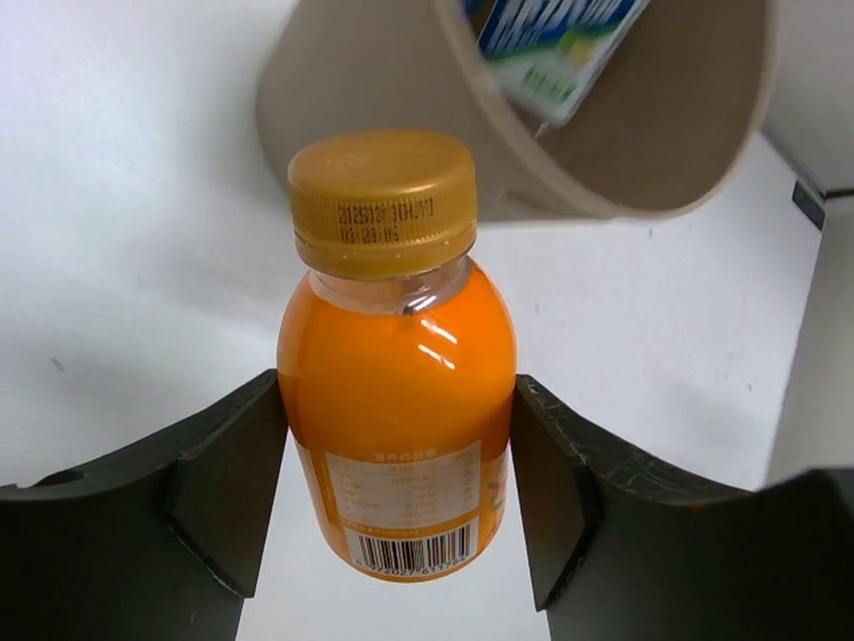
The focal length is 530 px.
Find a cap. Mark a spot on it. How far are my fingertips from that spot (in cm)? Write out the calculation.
Where the fingertips would meet: at (398, 384), depth ≈ 14.9 cm
Cap: at (383, 199), depth ≈ 9.3 cm
Forward = object depth - fingertip depth = 9.3 - 14.9 = -5.6 cm
Right of the fingertips ≈ -0.1 cm
Down from the fingertips ≈ -3.9 cm
Total distance = sqrt(forward^2 + right^2 + down^2) = sqrt((-5.6)^2 + (-0.1)^2 + (-3.9)^2) = 6.8 cm
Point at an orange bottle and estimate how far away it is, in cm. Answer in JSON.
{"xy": [398, 346], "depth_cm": 10.8}
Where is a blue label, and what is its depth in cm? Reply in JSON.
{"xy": [521, 23], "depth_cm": 24.3}
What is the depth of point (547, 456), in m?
0.086
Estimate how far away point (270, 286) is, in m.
0.370
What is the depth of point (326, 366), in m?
0.112
